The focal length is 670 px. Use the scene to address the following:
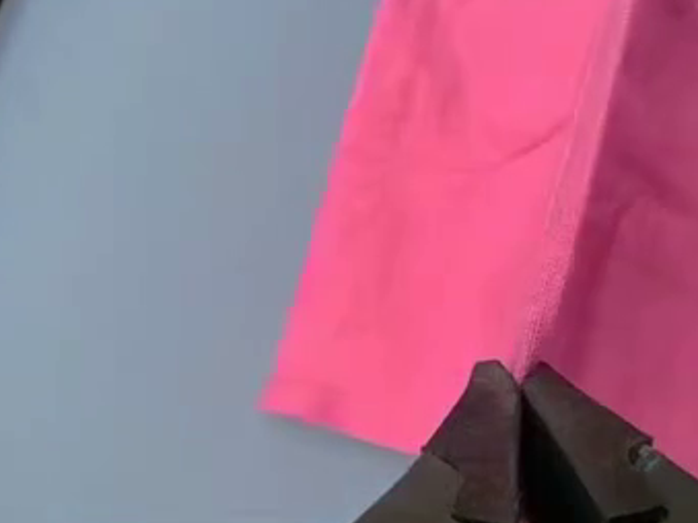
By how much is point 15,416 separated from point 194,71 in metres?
0.18

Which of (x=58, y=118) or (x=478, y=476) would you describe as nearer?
(x=478, y=476)

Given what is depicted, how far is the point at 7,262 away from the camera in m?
0.34

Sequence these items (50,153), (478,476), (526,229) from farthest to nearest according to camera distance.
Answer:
(50,153)
(526,229)
(478,476)

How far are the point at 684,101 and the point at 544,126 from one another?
0.05 m

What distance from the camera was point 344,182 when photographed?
0.29 m

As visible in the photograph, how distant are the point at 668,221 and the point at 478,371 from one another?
0.17 metres

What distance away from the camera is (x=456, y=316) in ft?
0.83

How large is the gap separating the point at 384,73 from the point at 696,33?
0.425 feet

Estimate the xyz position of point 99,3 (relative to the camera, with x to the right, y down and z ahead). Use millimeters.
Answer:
(-127, -134, 372)

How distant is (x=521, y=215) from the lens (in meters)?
0.25

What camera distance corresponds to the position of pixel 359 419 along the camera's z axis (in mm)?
259

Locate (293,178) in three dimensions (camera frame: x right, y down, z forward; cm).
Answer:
(-2.3, -3.6, 30.0)

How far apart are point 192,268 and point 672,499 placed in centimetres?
26.6

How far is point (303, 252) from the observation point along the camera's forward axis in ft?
0.94

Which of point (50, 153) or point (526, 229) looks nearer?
point (526, 229)

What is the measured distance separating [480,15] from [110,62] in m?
0.19

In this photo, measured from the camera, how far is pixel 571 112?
0.26 m

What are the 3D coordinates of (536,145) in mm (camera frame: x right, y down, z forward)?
(75, -46, 260)

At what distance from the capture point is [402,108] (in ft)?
0.94

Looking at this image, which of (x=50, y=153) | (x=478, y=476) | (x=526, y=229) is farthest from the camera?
(x=50, y=153)

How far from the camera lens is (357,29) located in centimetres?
30.9
